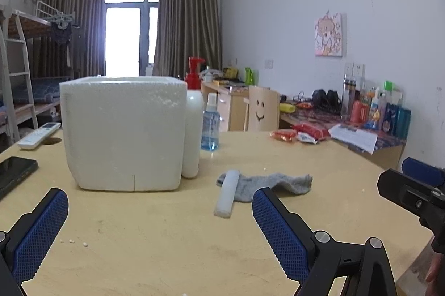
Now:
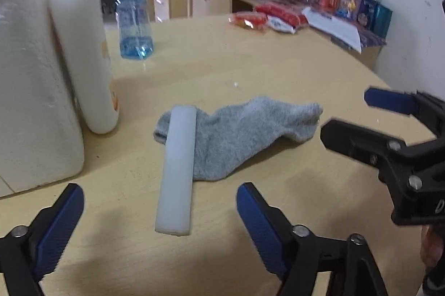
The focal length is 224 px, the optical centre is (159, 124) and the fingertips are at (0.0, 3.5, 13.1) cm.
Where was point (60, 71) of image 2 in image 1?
[184, 139]
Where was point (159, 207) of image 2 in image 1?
[216, 204]
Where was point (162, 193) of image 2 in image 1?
[218, 200]
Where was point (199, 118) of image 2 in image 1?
[240, 177]
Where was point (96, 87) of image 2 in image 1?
[194, 151]
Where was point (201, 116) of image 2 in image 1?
[242, 176]
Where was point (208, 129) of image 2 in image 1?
[244, 182]
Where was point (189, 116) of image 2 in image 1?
[236, 174]
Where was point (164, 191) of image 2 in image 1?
[219, 199]
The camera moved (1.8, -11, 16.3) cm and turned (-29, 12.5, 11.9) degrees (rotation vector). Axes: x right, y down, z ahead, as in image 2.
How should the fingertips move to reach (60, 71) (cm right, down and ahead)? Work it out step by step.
In image 1: (184, 139)
Lens distortion: too large to triangulate
Depth by eye ≈ 13.8 cm
Right of the camera ≈ -6.7 cm
Down from the camera ≈ -3.6 cm
Offset = (right, down, depth) - fingertips = (-6.7, -3.6, 13.8) - (0.0, 3.5, 13.1) = (-6.7, -7.1, 0.7) cm
If I closed now, would that point be between the fingertips? no
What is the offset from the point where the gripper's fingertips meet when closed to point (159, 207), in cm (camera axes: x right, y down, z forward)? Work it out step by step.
In image 1: (216, 204)
Lens distortion: small
With the camera's turn undone = (216, 204) rotated by (29, -12.5, -11.9) degrees = (167, 79)
Parallax in y = 79 - 207 = -128 px
Pixels from centre = 79 - 124 = -45 px
Depth = (focal length × move down - pixels from centre × move ahead) / parallax = (224 × (-11) - (-45) × 16.3) / (-128) = (-2464 - (-733.5)) / (-128) = -1730.5 / (-128) = 13.5 cm
Right of the camera ≈ 0.0 cm
Down from the camera ≈ 5.3 cm
Offset = (right, down, depth) - fingertips = (0.0, 5.3, 13.5) - (0.0, 3.5, 13.1) = (0.0, 1.8, 0.4) cm
If I closed now, would that point be between the fingertips? no
